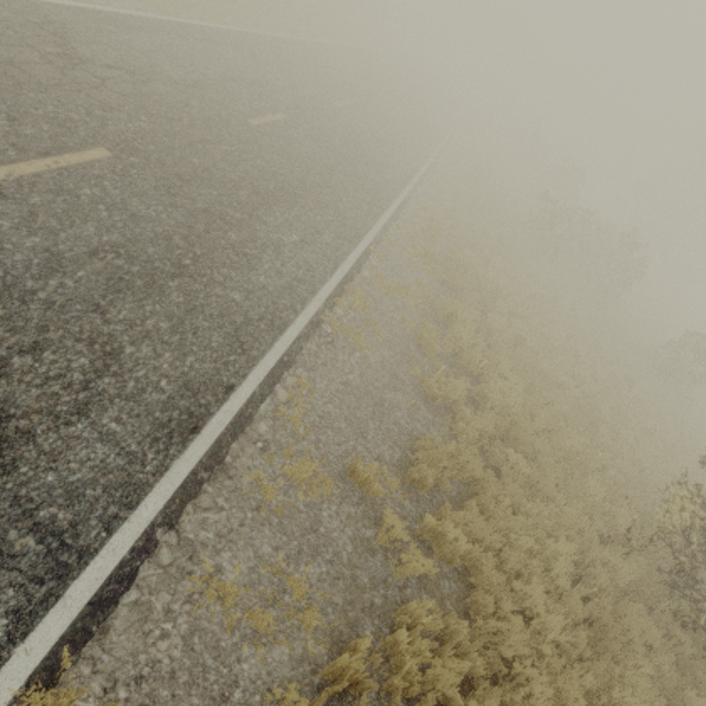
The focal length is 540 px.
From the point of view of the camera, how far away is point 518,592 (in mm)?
7042

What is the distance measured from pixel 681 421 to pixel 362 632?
1948 cm

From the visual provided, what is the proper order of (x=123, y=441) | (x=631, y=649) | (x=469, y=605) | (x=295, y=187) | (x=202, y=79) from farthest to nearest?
(x=202, y=79), (x=295, y=187), (x=631, y=649), (x=469, y=605), (x=123, y=441)

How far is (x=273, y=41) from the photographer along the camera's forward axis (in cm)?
2062

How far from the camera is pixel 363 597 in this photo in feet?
18.9

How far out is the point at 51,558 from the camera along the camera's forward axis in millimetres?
4267

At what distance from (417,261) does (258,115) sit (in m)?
5.13

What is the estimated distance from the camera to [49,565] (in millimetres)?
4227

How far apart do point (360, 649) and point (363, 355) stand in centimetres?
519

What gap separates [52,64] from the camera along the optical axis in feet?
31.5

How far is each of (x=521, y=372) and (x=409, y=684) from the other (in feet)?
29.1

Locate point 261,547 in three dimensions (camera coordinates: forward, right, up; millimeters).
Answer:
(5528, -915, -2002)

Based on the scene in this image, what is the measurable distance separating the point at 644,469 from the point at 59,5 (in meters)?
17.0

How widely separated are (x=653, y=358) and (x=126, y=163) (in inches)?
903

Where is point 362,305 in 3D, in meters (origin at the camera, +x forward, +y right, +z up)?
(10.45, 0.23, 0.89)

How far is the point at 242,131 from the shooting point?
1244cm

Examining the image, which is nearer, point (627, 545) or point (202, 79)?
point (627, 545)

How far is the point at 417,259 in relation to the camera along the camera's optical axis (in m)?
14.5

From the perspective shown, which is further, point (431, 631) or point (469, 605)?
point (469, 605)

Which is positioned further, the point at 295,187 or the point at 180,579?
the point at 295,187

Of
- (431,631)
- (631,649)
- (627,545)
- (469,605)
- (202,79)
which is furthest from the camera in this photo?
(202,79)

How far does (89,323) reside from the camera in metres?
6.09

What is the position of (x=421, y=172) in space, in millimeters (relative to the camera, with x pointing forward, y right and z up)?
(21204, 2741, 6901)
